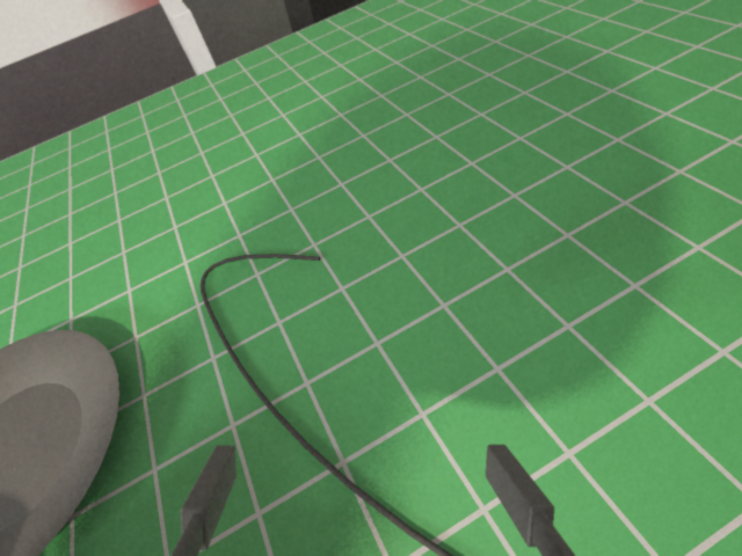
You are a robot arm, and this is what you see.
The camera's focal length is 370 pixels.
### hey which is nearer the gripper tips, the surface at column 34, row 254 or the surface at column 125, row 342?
Pretty sure it's the surface at column 125, row 342.

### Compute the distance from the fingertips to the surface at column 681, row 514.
Estimated at 14 cm.

